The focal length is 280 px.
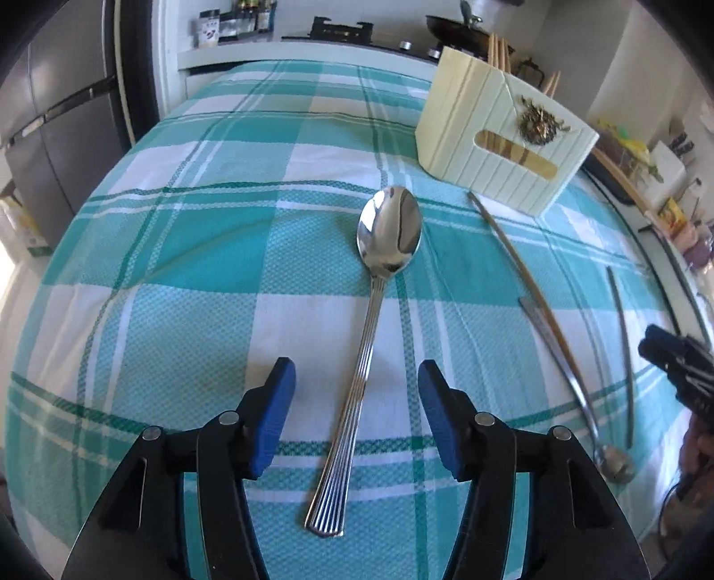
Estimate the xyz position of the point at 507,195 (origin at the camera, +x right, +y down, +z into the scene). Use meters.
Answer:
(0.152, -0.100, 0.232)

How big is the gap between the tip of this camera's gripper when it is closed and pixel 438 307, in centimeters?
6.3

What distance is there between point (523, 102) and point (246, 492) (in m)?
0.31

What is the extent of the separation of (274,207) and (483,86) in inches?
7.42

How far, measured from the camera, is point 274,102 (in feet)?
0.95

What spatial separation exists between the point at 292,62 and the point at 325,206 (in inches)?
21.12

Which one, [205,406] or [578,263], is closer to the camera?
[205,406]

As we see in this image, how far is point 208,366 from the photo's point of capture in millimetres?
115

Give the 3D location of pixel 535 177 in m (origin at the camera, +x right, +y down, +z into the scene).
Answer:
(0.175, -0.114, 0.206)

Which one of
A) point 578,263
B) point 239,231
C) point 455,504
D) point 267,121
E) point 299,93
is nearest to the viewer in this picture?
point 455,504

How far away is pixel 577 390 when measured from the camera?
5.52 inches

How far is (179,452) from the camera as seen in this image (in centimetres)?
5.8

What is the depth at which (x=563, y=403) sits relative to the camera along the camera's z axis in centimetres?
13.5

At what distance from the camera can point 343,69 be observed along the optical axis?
44.5 cm

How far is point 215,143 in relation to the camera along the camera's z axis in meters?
0.21

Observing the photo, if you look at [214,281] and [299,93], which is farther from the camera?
[299,93]

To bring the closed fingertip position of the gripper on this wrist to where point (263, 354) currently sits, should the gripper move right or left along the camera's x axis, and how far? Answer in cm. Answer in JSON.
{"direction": "left", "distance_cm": 4.3}

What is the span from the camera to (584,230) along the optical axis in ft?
0.90

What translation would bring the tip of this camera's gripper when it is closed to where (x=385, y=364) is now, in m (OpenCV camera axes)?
(0.016, -0.001, 0.002)

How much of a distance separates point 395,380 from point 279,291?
76 mm

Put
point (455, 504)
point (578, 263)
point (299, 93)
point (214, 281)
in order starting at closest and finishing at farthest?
point (455, 504)
point (214, 281)
point (578, 263)
point (299, 93)

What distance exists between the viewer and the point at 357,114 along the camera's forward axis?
29.7 cm

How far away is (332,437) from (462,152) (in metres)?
0.24

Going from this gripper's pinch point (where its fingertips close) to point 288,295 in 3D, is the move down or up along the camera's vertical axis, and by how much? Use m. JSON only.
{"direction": "up", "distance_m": 0.035}

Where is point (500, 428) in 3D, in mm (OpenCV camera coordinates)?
(40, 36, 61)

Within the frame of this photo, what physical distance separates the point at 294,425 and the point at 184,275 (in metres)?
0.10

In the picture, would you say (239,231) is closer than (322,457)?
No
